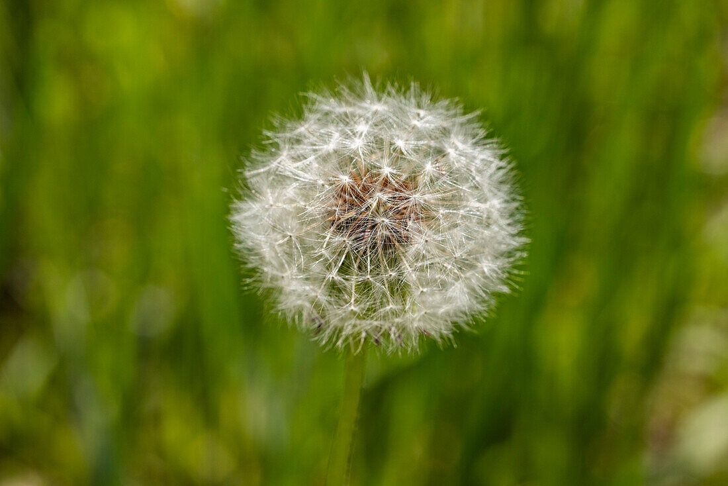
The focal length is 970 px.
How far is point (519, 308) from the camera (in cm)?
20.1
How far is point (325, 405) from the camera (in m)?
0.20
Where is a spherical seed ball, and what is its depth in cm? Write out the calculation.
Location: (379, 217)
Edges: (235, 202), (519, 232)
Size in pixels = √((519 - 235)² + (232 - 202)²) = 286 px
True size ≈ 4.5 cm
Depth = focal length × true size / size in pixels = 970 × 4.5 / 286 = 15.3 cm
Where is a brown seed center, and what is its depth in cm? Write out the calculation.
Location: (374, 210)
Edges: (332, 201), (420, 219)
Size in pixels = √((420 - 332)² + (219 - 201)²) = 90 px
True size ≈ 1.4 cm
Depth = focal length × true size / size in pixels = 970 × 1.4 / 90 = 15.1 cm
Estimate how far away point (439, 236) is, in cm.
14.9
